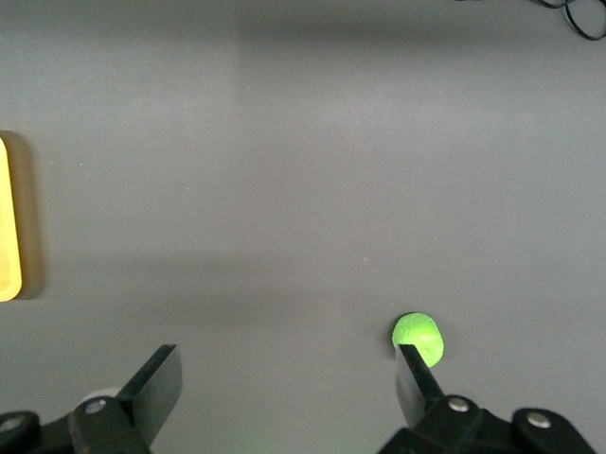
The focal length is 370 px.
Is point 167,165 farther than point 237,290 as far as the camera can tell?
No

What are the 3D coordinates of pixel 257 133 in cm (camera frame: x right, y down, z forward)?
(-7.0, -13.7, 53.1)

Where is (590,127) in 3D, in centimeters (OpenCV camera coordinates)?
(41.2, -14.7, 52.5)

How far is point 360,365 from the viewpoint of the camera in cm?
59.8

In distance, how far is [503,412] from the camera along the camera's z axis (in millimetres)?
612

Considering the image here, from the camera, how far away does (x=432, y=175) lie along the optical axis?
1.772ft

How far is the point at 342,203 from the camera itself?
54.9cm

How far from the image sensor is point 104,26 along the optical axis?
0.506m

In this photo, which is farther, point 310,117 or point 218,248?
point 218,248

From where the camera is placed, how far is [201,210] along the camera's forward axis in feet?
1.812

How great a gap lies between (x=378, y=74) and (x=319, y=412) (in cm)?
54.4

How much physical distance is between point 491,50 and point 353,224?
1.021 feet

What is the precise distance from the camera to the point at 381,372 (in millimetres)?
600

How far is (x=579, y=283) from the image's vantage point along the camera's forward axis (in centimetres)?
56.9

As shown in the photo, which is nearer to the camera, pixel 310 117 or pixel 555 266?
pixel 310 117

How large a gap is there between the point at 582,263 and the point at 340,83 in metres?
0.463

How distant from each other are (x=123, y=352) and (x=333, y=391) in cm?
35.2

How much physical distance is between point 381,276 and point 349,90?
0.281 meters

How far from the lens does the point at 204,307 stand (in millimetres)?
581

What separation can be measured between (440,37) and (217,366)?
60.3cm

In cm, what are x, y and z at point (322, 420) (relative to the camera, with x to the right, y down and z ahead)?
(2.9, 32.6, 61.7)
